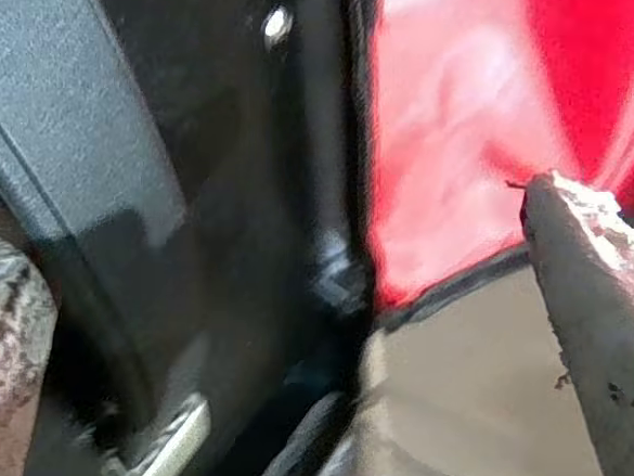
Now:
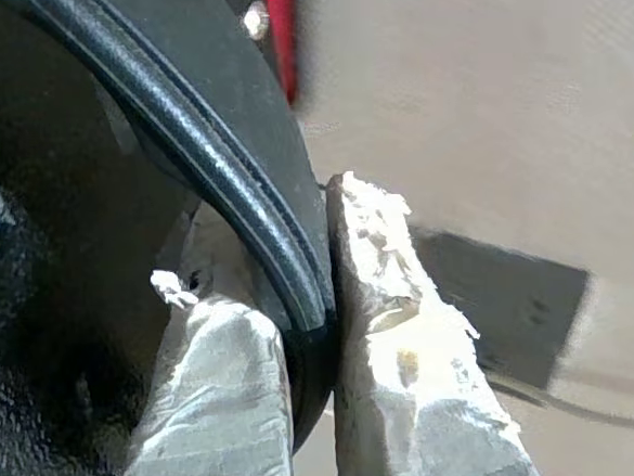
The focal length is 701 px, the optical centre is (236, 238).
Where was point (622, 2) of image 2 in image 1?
out of view
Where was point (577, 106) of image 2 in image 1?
out of view
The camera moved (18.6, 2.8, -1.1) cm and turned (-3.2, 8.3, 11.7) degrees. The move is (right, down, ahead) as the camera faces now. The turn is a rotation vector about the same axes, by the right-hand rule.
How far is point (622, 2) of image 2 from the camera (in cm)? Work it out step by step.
In image 1: out of view, so can't triangulate
Depth ≈ 22.7 cm
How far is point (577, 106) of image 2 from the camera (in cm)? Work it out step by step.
In image 1: out of view, so can't triangulate
Depth ≈ 26.8 cm
